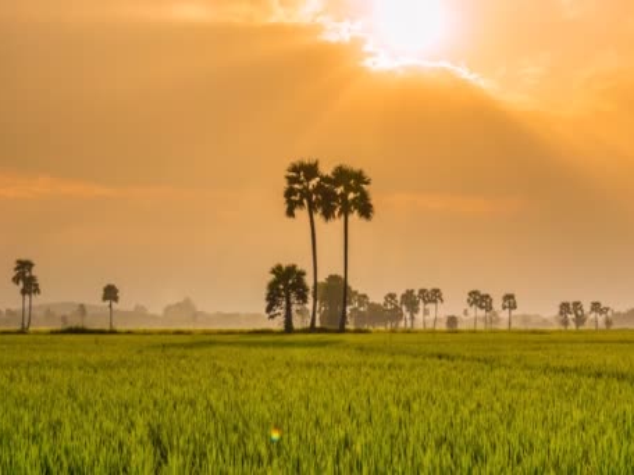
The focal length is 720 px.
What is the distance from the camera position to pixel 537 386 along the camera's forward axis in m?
12.4

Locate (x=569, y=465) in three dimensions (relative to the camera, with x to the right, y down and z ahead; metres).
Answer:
(1.87, 1.70, 5.32)

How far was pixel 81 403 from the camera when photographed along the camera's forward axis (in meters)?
9.98

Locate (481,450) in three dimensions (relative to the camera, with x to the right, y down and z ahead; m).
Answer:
(1.38, 1.79, 6.01)

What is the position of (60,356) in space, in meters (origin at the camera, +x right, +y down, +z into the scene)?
(-8.86, 4.11, 25.01)

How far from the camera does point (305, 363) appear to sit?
69.3ft

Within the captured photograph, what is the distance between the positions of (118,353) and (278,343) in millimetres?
15025

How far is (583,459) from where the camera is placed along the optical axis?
219 inches

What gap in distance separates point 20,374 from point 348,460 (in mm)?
12832

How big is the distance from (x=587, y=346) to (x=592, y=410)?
2876 centimetres

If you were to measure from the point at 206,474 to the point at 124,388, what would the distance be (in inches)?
298

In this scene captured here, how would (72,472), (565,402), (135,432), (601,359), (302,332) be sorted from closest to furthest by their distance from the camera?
(72,472), (135,432), (565,402), (601,359), (302,332)

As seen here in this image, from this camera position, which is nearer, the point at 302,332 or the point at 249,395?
the point at 249,395

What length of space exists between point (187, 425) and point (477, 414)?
3.31m

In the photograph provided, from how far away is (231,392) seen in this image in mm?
11295

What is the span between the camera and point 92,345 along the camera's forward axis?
3828 centimetres

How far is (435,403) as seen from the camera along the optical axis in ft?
31.6

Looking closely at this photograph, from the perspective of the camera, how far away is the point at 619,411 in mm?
8608

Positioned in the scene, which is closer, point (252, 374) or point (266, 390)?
point (266, 390)

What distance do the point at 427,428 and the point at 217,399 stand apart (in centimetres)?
403

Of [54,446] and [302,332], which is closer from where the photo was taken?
[54,446]

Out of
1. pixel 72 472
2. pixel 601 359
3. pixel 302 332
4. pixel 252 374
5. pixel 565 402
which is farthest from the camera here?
pixel 302 332

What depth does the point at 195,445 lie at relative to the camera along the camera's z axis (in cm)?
647
